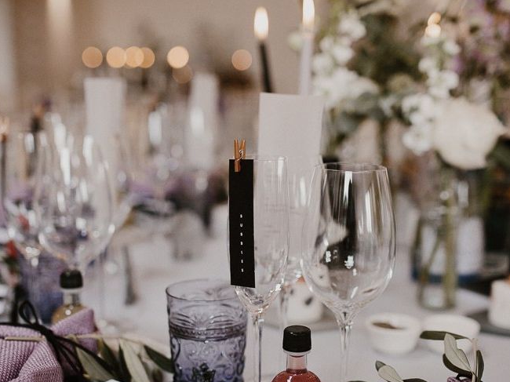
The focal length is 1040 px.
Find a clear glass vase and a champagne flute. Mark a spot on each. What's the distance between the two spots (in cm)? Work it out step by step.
Clear glass vase: at (438, 245), depth ~ 128.0 cm
Champagne flute: at (264, 280), depth ~ 87.3 cm
Offset in the image plane ~ 22.5 cm
Depth offset = 128.0 - 87.3 = 40.7 cm
Total distance = sqrt(offset in the image plane**2 + depth offset**2) = sqrt(22.5**2 + 40.7**2) = 46.5 cm
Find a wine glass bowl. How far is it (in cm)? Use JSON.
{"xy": [348, 257], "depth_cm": 83.7}
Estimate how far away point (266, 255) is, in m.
0.874
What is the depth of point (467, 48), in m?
1.279
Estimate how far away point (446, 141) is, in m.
1.190
